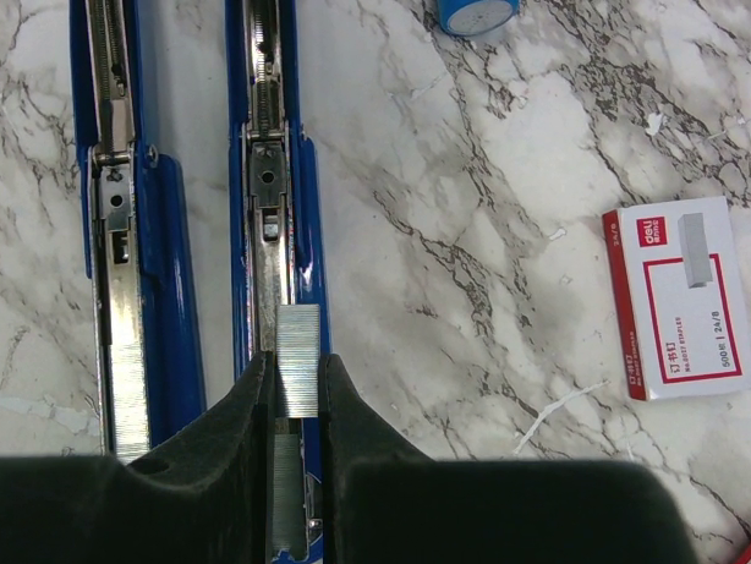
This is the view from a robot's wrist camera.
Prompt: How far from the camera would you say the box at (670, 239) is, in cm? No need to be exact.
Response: 18 cm

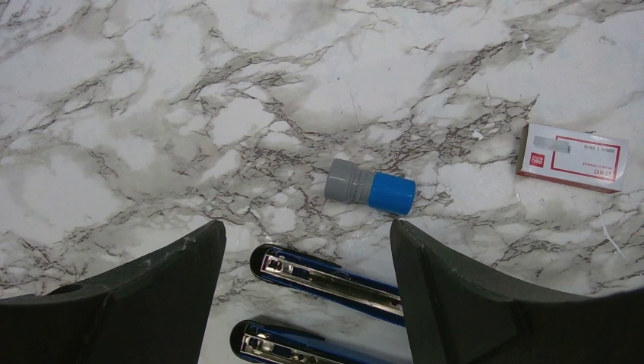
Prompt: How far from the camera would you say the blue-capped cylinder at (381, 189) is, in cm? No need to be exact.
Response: 24 cm

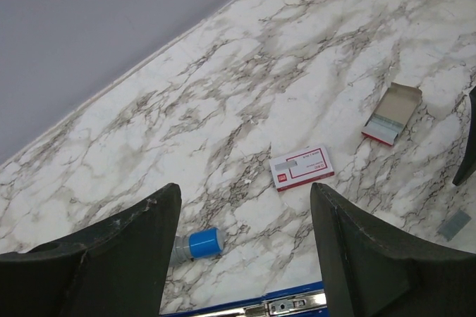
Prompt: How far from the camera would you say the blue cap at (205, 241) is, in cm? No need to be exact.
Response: 32 cm

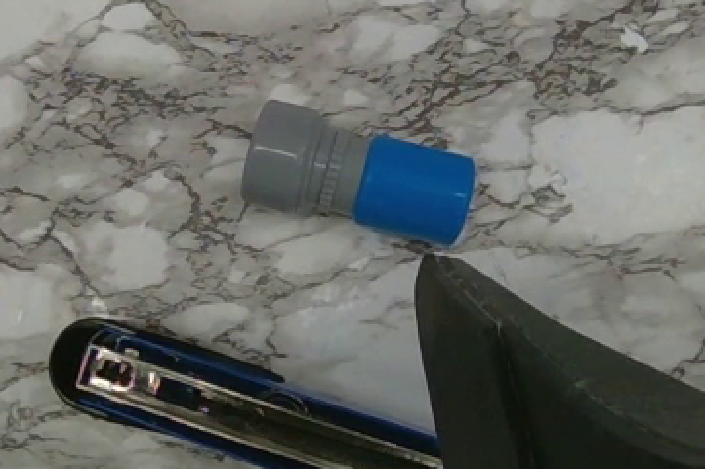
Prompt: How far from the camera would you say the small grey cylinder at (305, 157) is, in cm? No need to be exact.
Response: 24 cm

